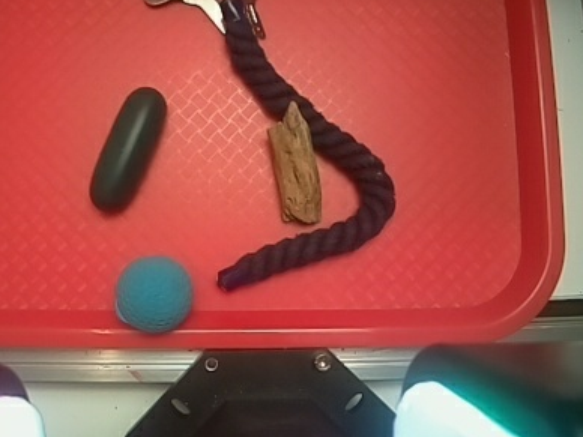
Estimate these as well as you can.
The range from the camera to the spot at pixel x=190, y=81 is 0.282 metres.
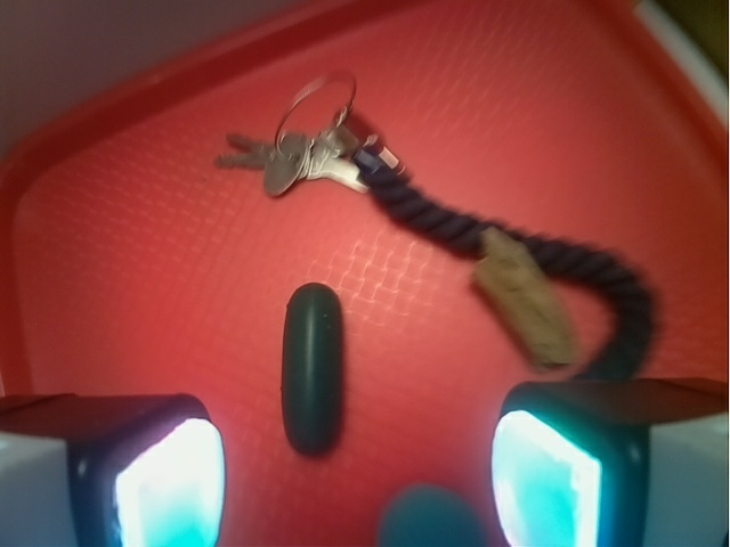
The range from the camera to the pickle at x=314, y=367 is 0.151 metres.
